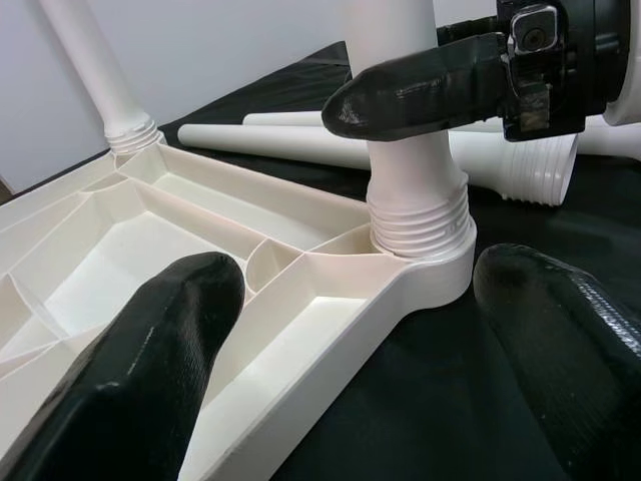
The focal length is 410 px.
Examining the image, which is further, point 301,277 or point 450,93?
point 301,277

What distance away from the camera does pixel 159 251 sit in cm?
28.4

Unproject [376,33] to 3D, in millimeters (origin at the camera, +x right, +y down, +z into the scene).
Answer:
(18, -73, 142)

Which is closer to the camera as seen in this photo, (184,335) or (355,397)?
(184,335)

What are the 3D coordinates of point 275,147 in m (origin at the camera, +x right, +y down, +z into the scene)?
(-0.043, -0.081, 0.353)

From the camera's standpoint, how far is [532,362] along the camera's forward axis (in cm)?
7.9

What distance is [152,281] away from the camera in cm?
7.8

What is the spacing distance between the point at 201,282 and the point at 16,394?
0.508 feet

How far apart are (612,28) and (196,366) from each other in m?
0.148

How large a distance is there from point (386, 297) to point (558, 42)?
0.109 meters

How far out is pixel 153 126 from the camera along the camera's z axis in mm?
415

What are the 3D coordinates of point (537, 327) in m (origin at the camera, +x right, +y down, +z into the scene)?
(0.040, 0.017, 0.077)

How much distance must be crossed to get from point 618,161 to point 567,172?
6.6cm

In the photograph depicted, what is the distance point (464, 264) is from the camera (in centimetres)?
18.4

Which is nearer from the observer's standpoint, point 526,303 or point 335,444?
point 526,303

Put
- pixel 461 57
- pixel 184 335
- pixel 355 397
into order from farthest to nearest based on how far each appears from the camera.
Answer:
pixel 355 397, pixel 461 57, pixel 184 335

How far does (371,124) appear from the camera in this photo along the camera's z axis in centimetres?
13.2

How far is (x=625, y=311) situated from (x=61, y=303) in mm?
286

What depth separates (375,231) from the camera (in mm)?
191

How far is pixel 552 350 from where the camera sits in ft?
0.237

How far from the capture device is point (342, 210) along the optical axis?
23.4 centimetres

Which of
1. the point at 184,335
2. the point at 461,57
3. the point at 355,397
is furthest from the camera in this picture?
the point at 355,397

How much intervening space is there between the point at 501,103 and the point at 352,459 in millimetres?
133
